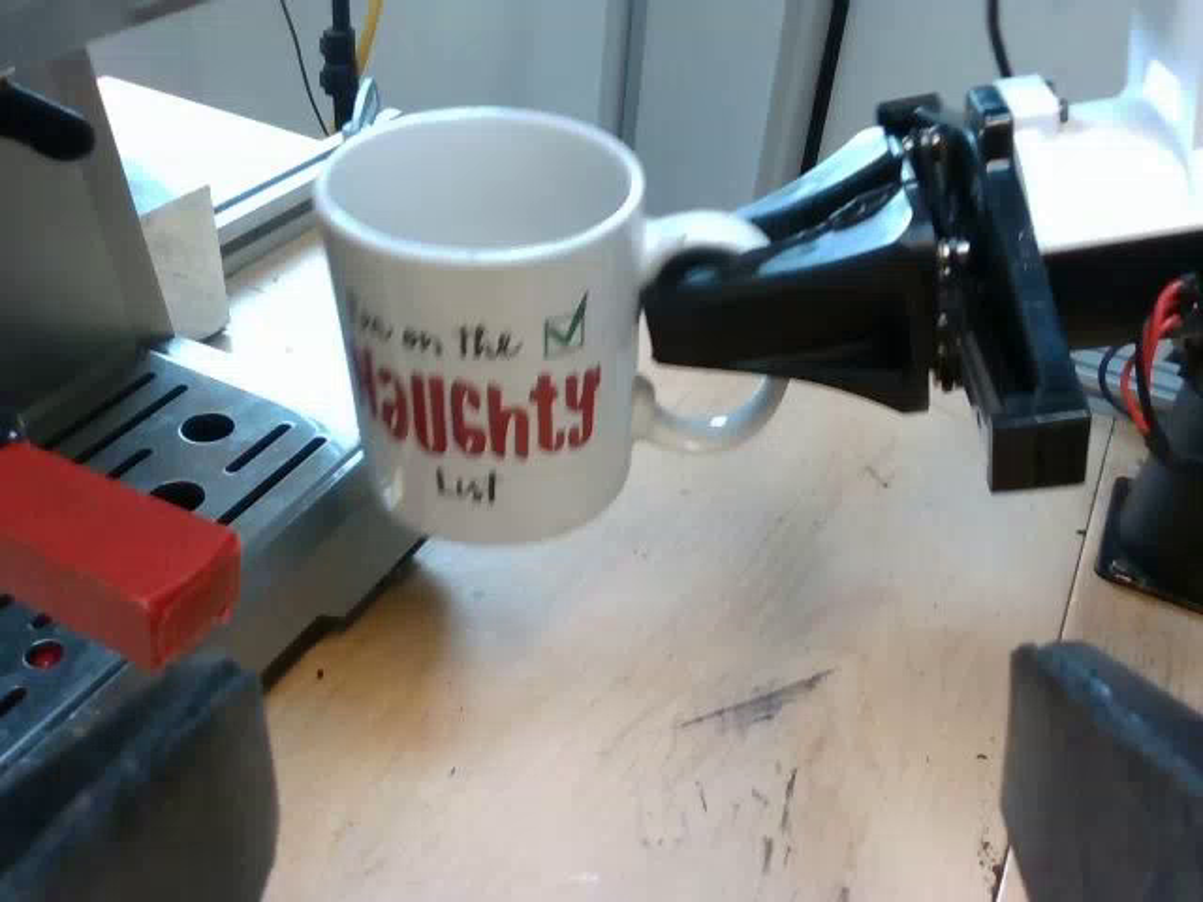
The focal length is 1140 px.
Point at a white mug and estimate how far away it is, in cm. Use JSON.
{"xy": [487, 320], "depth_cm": 26.1}
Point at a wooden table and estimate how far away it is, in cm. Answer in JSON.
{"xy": [750, 639], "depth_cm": 44.3}
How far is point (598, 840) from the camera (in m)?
0.366
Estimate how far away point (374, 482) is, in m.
0.318
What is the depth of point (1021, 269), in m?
0.247
